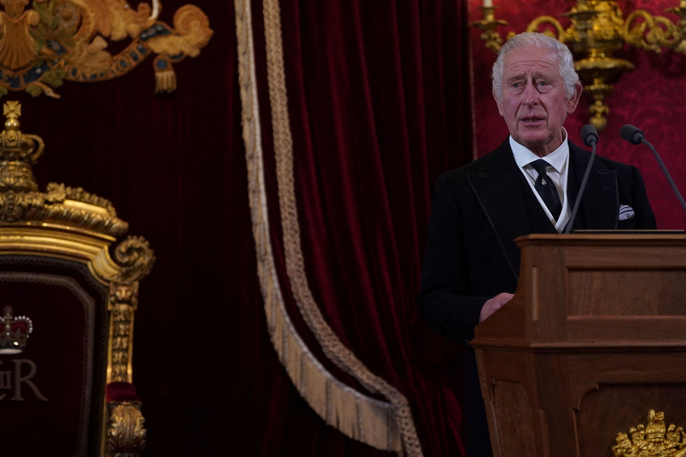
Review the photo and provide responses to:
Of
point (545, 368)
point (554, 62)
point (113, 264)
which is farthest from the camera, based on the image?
point (113, 264)

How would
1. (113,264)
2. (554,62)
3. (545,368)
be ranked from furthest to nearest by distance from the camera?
(113,264)
(554,62)
(545,368)

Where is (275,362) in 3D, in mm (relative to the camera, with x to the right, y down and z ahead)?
(-213, 427, 5855)

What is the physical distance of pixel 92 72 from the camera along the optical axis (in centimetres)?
580

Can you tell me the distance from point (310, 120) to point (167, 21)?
557 millimetres

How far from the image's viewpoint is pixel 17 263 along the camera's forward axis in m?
5.42

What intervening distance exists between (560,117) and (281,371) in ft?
7.94

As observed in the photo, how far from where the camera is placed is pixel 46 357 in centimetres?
537

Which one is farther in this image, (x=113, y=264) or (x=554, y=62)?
(x=113, y=264)

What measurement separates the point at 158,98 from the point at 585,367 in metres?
3.48

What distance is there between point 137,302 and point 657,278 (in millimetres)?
3261

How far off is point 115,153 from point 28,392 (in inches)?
34.6

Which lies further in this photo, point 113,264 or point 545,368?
point 113,264

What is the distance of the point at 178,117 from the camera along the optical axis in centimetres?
585

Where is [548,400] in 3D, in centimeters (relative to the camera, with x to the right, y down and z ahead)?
(28, 23, 251)

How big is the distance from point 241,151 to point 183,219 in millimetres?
294

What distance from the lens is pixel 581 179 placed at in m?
3.56

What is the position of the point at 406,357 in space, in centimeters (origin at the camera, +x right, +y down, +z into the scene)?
(20, 41, 582)

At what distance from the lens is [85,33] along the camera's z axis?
19.1 feet

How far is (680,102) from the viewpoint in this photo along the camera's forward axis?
6.27m

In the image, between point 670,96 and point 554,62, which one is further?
point 670,96

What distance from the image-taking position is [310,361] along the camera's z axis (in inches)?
227

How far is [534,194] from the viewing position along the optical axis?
3.52 m
